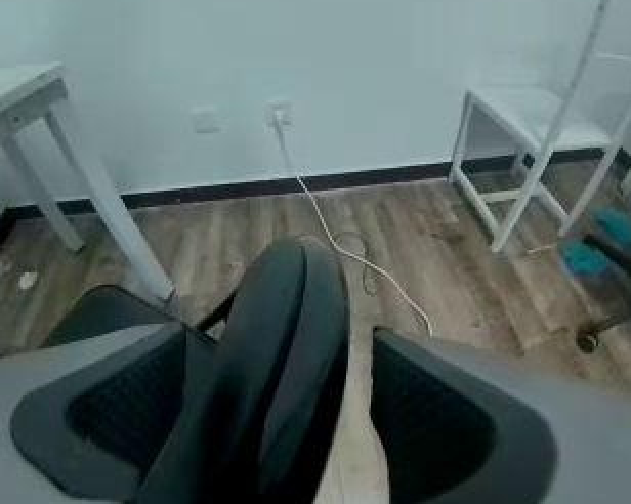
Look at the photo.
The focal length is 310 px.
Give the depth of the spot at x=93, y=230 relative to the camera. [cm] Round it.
Approximately 112 centimeters.

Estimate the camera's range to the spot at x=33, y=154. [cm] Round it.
Estimated at 90 centimeters.

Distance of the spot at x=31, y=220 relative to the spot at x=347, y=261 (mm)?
Estimated: 1455 millimeters.

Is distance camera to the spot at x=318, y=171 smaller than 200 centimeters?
yes

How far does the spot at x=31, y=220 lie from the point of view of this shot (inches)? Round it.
45 inches, roughly.

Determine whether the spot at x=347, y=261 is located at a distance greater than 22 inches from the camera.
yes

